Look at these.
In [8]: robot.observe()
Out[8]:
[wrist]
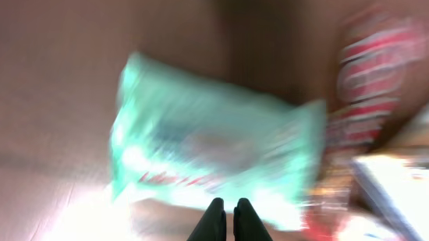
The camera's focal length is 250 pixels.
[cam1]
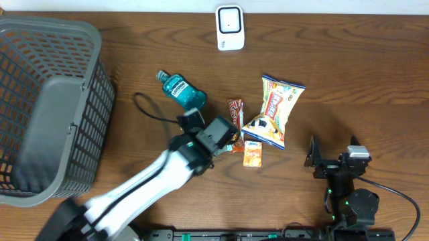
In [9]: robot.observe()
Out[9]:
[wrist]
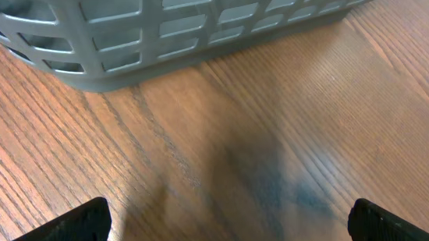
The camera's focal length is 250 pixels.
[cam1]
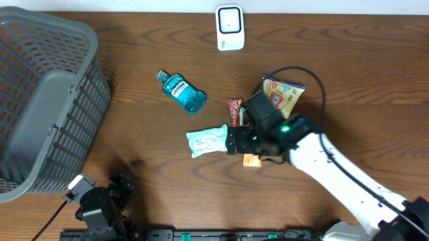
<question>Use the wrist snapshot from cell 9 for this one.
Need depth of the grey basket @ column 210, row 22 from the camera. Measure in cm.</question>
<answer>15.3cm</answer>
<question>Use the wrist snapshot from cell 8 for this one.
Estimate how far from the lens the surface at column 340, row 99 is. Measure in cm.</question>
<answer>18.9cm</answer>
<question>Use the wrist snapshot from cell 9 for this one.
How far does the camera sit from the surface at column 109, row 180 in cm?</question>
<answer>17.2cm</answer>
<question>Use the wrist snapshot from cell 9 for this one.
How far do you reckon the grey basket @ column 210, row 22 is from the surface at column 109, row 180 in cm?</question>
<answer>12.2cm</answer>
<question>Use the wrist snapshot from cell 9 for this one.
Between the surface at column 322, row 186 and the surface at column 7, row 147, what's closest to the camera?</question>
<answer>the surface at column 7, row 147</answer>
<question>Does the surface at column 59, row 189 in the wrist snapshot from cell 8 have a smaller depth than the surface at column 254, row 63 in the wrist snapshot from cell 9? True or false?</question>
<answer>true</answer>
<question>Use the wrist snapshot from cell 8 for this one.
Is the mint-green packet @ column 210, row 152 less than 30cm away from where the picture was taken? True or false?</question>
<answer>true</answer>
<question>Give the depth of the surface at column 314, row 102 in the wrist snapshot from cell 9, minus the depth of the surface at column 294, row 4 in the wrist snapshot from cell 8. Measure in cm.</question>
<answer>5.5cm</answer>
